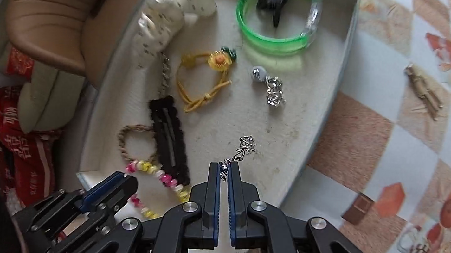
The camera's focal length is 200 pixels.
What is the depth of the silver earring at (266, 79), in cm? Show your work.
True size ≈ 3.5 cm
Endpoints: (257, 66), (282, 103)
Apparent size = √((282 − 257)² + (103 − 66)²) = 45 px
Distance = focal length × true size ÷ apparent size = 200 × 3.5 ÷ 45 = 15.6 cm
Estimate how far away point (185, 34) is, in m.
0.181
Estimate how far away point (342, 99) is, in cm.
13.0
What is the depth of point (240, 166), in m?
0.152
